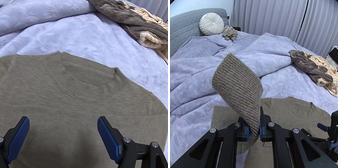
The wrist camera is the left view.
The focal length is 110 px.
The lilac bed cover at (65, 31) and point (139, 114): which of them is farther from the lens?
the lilac bed cover at (65, 31)

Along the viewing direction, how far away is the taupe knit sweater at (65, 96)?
18.7 cm

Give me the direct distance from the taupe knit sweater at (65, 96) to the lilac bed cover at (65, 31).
19.9 cm

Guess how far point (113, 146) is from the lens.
7.3 cm

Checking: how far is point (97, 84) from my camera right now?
21.2 cm

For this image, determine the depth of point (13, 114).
14.8 cm

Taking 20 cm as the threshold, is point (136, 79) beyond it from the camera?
yep

